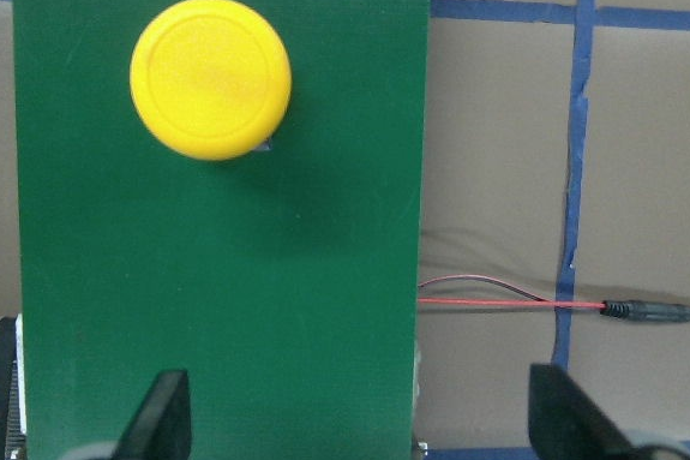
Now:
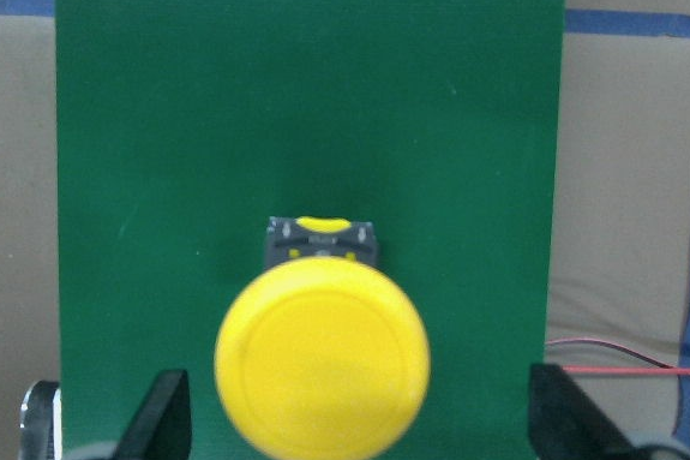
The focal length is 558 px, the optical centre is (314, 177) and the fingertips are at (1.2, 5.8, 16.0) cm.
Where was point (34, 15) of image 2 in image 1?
out of view
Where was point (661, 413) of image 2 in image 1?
[540, 343]
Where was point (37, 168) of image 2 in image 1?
out of view
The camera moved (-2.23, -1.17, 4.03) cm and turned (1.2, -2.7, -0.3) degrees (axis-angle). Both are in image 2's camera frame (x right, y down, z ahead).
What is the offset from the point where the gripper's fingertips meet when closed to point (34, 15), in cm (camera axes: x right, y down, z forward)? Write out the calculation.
Same point in image 1: out of view, so can't triangulate
Depth by eye ≈ 23.2 cm
Right of the camera = (x - centre x) × depth / focal length = (34 - 314) × 23.2 / 558 = -11.6 cm
Down from the camera = (y - centre y) × depth / focal length = (15 - 177) × 23.2 / 558 = -6.7 cm
From the fingertips = (right, down, depth) - fingertips = (-11.6, -6.7, 23.2) - (1.2, 5.8, 16.0) = (-12.8, -12.5, 7.2) cm
Would closing now pinch that exact spot? no
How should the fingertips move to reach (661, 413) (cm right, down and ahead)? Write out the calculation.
Same point in image 1: (540, 343)
Lens distortion: small
Corrected for the turn = (540, 343) rotated by (-1.2, 2.7, 0.3) degrees = (572, 361)
Parallax in x = 572 - 661 = -89 px
Pixels from centre = 572 - 314 = 258 px
Depth = (focal length × move right - pixels from centre × move ahead) / parallax = (558 × (-2.23) - 258 × 4.03) / (-89) = (-1244.34 - 1039.74) / (-89) = -2284.08 / (-89) = 25.7 cm
Right of the camera = (x - centre x) × depth / focal length = (661 - 314) × 25.7 / 558 = 16.0 cm
Down from the camera = (y - centre y) × depth / focal length = (413 - 177) × 25.7 / 558 = 10.9 cm
From the fingertips = (right, down, depth) - fingertips = (16.0, 10.9, 25.7) - (1.2, 5.8, 16.0) = (14.8, 5.1, 9.7) cm
Would closing now pinch that exact spot? no
